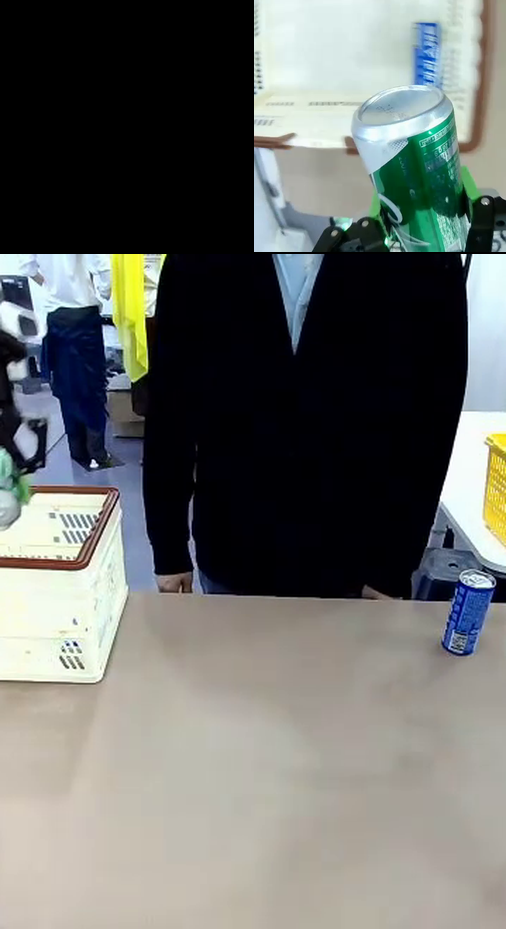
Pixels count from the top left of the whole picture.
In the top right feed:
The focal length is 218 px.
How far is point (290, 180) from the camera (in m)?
0.473
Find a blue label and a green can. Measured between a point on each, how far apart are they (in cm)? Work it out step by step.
Blue label: at (426, 55), depth ≈ 35.5 cm
Green can: at (410, 151), depth ≈ 9.4 cm
Offset in the image plane ≈ 11.9 cm
Depth offset = 35.5 − 9.4 = 26.1 cm
Distance = √(offset in the image plane² + depth offset²) = √(11.9² + 26.1²) = 28.7 cm
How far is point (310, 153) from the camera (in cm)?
44.9
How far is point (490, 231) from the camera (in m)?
0.083
